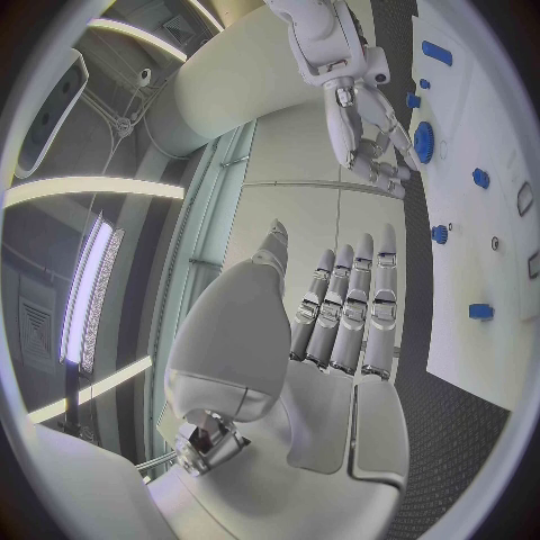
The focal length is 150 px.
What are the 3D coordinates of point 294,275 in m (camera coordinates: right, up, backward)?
(0.143, -0.011, -1.012)

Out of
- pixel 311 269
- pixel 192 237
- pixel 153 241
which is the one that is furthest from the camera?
pixel 192 237

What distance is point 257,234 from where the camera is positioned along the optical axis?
118.6cm

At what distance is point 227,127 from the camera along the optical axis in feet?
4.297

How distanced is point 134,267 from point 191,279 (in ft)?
2.462

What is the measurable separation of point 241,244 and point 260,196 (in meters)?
0.371

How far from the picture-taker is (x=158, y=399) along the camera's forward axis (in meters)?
1.503

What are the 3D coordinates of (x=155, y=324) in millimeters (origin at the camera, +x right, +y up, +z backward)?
(-1371, -486, -1449)

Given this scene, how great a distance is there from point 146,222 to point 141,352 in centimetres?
126.5

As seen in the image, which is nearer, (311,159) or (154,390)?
(311,159)

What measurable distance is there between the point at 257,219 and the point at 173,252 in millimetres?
1138

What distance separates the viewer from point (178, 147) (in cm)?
137.2

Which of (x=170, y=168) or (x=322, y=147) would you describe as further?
(x=170, y=168)

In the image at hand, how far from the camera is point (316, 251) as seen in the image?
974 millimetres

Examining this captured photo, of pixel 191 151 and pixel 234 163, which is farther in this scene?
pixel 234 163

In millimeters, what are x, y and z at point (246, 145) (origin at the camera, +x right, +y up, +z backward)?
(-376, 1489, -1927)

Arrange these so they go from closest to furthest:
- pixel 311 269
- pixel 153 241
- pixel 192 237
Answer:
pixel 311 269
pixel 153 241
pixel 192 237

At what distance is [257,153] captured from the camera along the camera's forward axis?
1352mm

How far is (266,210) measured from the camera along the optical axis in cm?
119.0

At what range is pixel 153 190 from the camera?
1082 millimetres

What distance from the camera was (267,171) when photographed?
1259mm

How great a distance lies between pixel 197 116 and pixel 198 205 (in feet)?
3.133

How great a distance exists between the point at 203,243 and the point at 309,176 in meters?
1.512
